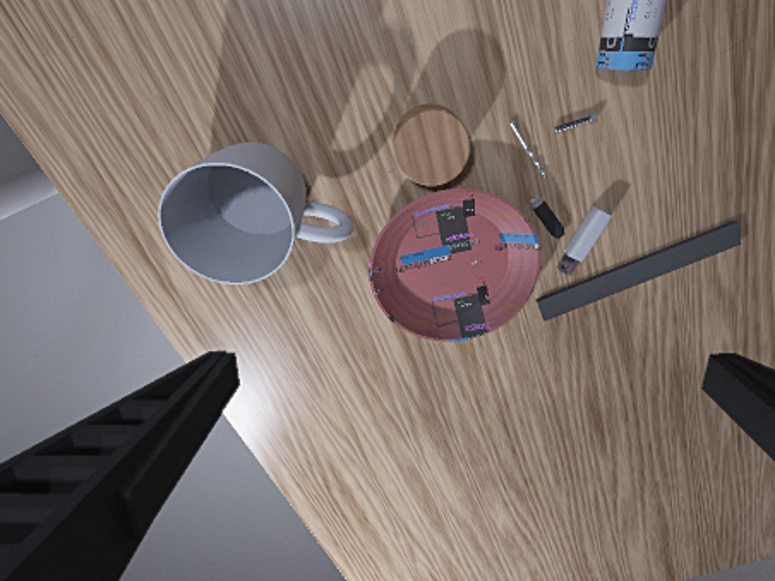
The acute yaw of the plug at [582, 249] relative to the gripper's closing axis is 65 deg.
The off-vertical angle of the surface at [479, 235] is 90 deg.
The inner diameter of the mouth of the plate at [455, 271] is 128 mm.
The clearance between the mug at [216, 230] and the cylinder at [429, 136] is 47 mm.
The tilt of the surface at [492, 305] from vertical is 55 deg.
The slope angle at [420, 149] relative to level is 0 deg.
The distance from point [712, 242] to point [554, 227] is 136 mm.
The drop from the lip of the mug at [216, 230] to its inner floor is 69 mm.
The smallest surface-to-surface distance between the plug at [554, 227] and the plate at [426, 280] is 15 mm.
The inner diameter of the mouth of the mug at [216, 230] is 74 mm.
